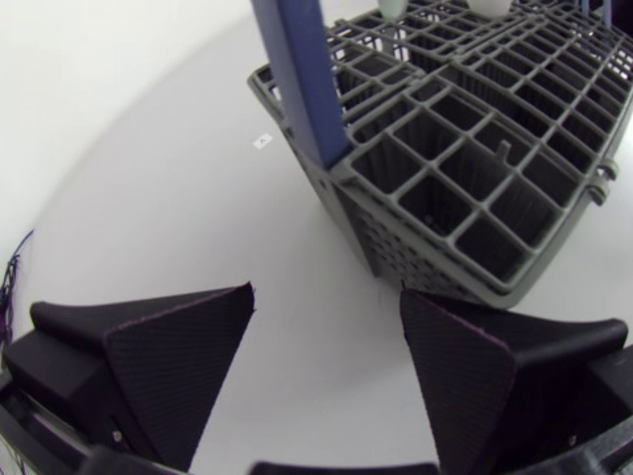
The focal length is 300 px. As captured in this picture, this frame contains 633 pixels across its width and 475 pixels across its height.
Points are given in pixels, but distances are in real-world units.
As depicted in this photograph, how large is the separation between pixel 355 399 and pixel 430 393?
0.10m

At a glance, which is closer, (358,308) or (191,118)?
(358,308)

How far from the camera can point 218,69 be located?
0.41 m

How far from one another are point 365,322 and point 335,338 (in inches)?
0.87

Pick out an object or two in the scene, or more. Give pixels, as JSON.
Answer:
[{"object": "basket", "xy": [476, 157]}]

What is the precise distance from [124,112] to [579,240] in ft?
2.32

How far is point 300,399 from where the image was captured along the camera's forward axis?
6.83 inches

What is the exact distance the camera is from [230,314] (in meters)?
0.09

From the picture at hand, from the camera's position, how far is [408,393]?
0.512 ft

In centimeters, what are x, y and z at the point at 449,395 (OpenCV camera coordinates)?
(3.2, 4.1, 6.3)

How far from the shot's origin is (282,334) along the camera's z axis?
0.20m

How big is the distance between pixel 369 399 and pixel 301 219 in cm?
13.9

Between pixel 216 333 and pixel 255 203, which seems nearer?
pixel 216 333

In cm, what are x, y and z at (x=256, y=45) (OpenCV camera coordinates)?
(-10.6, -30.9, 41.0)

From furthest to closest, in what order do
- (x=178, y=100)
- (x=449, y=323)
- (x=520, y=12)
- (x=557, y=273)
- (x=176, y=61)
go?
(x=176, y=61)
(x=178, y=100)
(x=557, y=273)
(x=520, y=12)
(x=449, y=323)

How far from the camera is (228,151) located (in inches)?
11.72

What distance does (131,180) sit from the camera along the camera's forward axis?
344 mm

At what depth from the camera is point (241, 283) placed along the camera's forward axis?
223 mm
